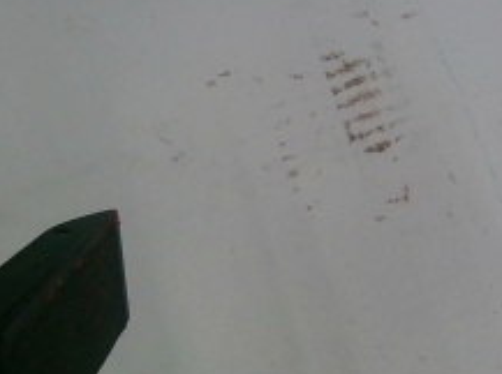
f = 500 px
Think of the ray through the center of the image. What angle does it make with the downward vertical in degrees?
16
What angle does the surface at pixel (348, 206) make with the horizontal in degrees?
0
